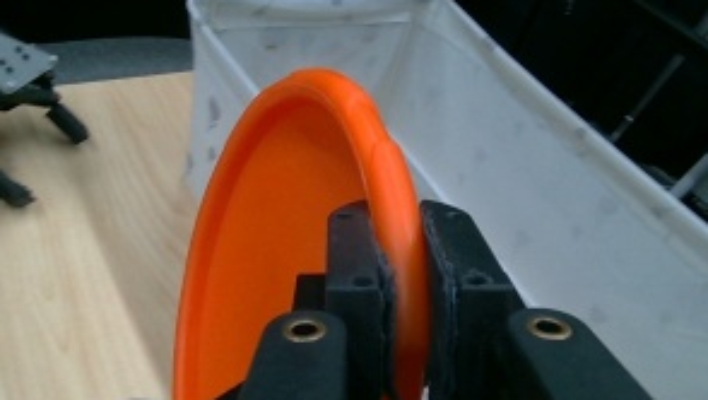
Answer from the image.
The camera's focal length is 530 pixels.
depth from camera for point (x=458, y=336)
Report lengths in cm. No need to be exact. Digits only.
8
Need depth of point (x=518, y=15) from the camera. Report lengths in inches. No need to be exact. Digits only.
77
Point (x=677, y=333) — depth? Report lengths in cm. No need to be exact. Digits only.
43
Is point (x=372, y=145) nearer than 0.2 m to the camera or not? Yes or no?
yes
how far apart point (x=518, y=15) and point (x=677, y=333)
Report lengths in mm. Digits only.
1768
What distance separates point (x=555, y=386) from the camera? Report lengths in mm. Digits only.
60
